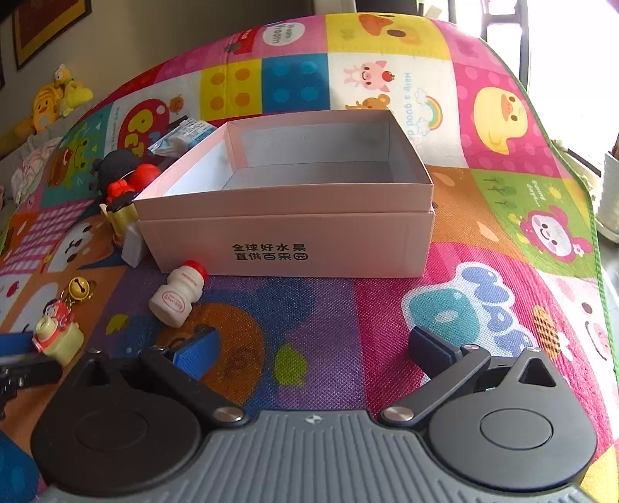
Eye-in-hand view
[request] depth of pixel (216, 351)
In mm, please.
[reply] Estimated at 124 millimetres.
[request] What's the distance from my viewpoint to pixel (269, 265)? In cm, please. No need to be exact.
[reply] About 19 centimetres.
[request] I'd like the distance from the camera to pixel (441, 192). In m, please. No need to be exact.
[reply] It's roughly 0.29 metres from the lens.
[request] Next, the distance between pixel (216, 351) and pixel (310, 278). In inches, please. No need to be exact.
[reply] About 4 inches apart.
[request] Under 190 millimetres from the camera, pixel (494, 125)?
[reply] no
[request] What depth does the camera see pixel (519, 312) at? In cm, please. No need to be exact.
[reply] 16 centimetres or so.
